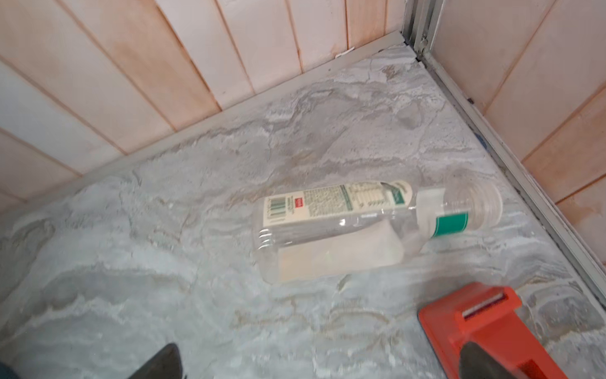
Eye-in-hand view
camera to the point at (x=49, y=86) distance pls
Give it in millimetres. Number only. 294
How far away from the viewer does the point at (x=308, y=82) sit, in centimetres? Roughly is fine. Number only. 37
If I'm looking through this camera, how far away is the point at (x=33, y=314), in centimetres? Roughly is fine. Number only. 30
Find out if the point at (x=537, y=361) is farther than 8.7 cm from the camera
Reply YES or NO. YES
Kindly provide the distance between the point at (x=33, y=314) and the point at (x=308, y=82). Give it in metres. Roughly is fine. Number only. 0.39
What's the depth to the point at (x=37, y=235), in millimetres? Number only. 339
